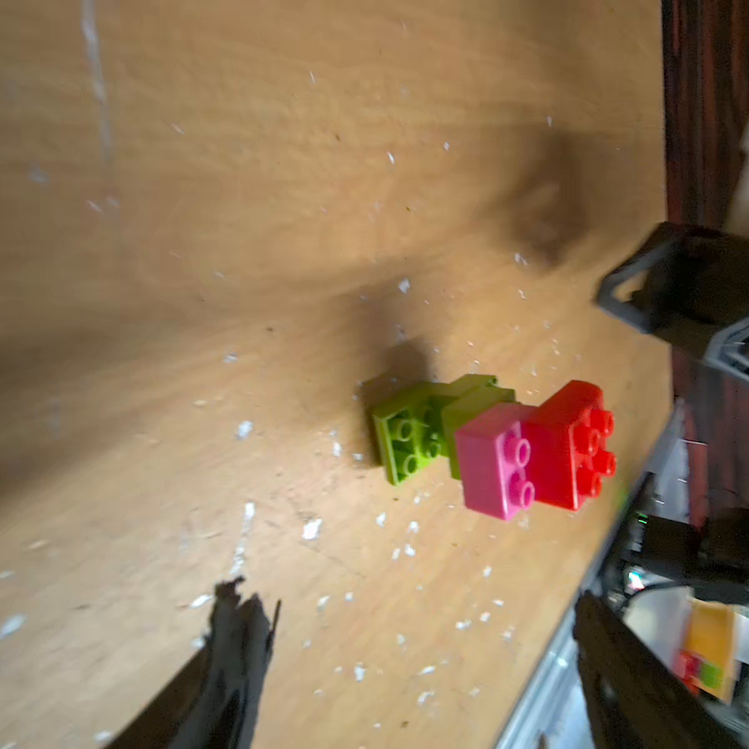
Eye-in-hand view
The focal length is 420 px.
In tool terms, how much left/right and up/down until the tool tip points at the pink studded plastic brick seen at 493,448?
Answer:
Right: 3 cm, up: 0 cm
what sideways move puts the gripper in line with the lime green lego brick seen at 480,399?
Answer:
Right: 3 cm
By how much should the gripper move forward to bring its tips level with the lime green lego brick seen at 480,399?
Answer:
11 cm
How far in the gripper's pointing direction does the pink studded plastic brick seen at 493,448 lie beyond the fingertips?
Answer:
6 cm
